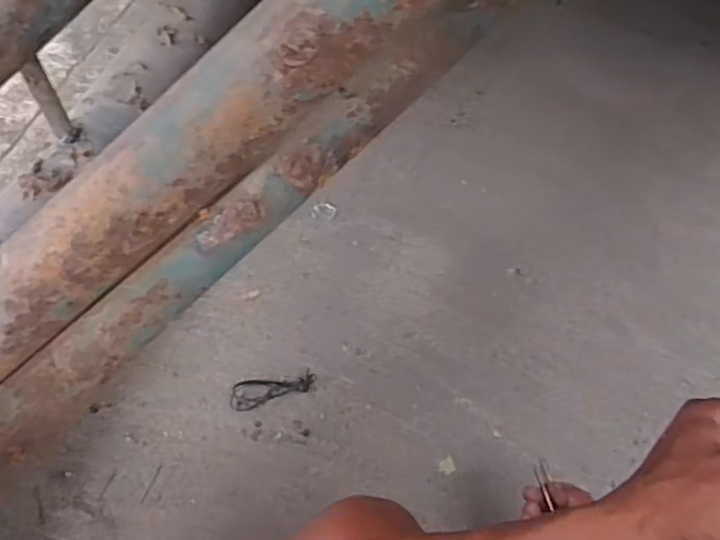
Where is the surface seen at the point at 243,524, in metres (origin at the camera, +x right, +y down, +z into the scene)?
(-0.138, 0.301, 0.737)

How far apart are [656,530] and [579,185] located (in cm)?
81.0

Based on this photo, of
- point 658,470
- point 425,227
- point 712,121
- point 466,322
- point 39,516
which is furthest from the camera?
point 712,121

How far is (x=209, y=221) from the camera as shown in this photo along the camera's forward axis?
621 mm

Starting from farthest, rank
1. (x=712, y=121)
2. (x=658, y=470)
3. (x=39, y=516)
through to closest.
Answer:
(x=712, y=121) → (x=39, y=516) → (x=658, y=470)

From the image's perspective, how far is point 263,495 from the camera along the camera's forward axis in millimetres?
753

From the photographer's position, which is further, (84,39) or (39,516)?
(84,39)

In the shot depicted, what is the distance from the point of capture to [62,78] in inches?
45.03

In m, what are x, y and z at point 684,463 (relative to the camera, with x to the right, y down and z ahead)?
(0.167, 0.100, 0.321)

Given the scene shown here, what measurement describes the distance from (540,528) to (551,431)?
509mm

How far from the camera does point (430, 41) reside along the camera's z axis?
753 mm

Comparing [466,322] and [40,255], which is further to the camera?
[466,322]

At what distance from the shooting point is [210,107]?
12.77 inches

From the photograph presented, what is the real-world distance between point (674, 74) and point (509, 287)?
2.184ft

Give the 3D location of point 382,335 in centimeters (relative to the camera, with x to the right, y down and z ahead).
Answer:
(3.1, 9.2, 87.8)

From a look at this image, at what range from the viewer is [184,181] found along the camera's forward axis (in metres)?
0.34

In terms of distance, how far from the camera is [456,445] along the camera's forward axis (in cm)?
79.6

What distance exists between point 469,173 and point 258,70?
2.539 ft

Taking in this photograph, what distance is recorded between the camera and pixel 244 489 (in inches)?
29.74

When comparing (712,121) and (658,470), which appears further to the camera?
(712,121)

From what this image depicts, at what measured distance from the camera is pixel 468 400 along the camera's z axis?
2.721ft

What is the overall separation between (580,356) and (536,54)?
735 mm

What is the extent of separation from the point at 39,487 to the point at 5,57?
0.49 metres
